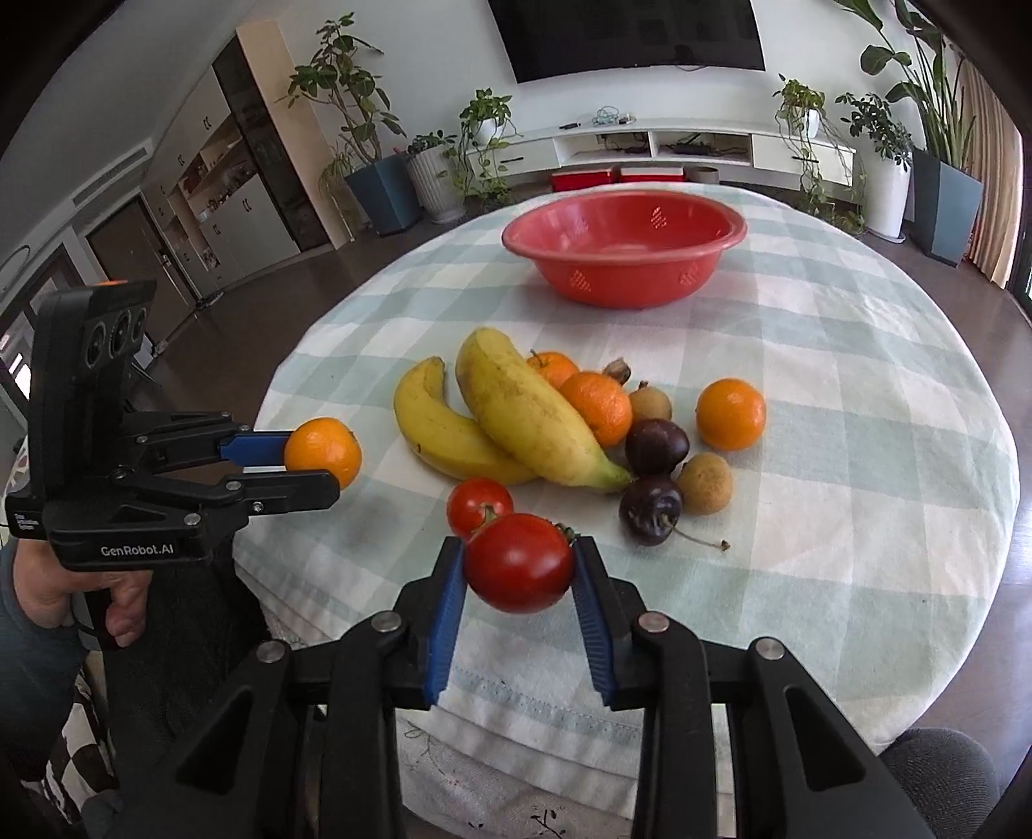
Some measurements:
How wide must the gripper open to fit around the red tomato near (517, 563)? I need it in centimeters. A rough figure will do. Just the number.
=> 3
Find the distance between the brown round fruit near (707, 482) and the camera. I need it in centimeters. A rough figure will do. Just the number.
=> 15
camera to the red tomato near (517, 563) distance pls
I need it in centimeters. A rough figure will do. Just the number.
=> 10
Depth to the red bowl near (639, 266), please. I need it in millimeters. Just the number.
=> 217
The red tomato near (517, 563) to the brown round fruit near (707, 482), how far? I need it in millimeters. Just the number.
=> 96
